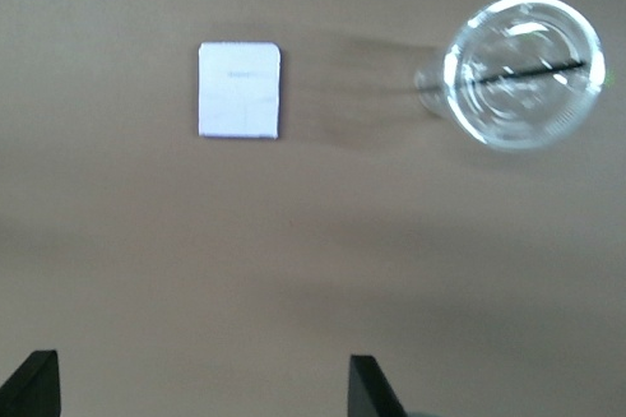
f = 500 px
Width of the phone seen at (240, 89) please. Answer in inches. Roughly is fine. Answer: 3 inches
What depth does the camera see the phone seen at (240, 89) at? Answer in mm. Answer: 458 millimetres
